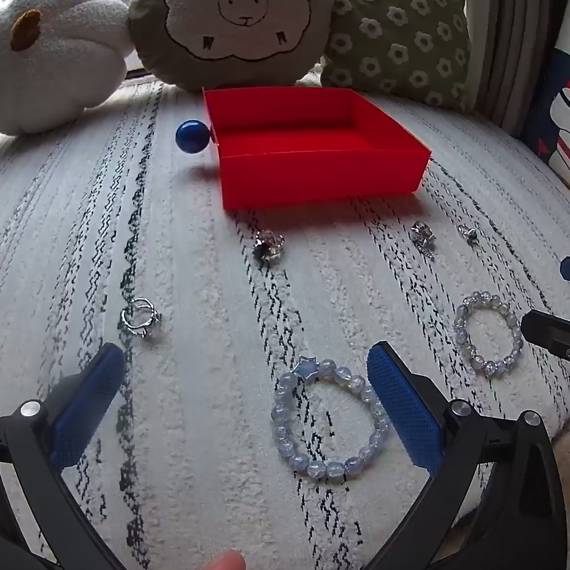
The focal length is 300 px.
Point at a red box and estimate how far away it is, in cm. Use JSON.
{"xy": [321, 181], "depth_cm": 23.8}
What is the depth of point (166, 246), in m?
0.227
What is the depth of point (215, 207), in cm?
25.6
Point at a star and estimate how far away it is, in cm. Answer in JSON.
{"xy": [306, 369], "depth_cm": 15.6}
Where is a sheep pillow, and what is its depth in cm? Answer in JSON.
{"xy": [233, 15], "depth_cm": 35.5}
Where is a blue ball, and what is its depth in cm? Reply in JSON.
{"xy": [192, 136], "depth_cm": 26.8}
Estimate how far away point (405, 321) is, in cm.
17.8
